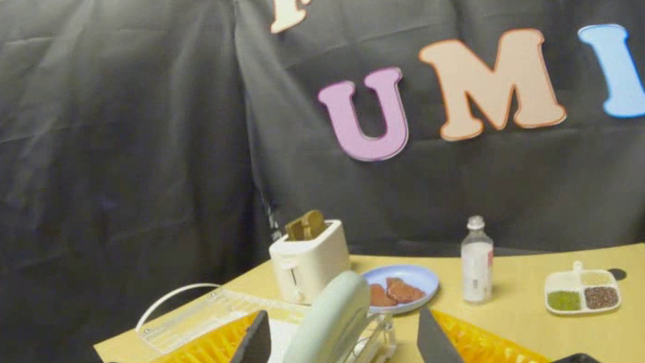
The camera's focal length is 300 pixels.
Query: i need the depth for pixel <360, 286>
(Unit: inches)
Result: Depth: 10.9 inches.
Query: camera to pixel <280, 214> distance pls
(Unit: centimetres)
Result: 113.4 centimetres.
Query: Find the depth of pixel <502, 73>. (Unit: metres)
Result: Maybe 0.616 metres.
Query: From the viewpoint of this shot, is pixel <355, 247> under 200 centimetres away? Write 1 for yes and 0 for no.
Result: 1
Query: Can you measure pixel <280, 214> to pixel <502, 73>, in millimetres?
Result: About 923 millimetres, straight-line.
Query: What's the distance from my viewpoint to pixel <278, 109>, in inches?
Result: It's about 40.9 inches away.
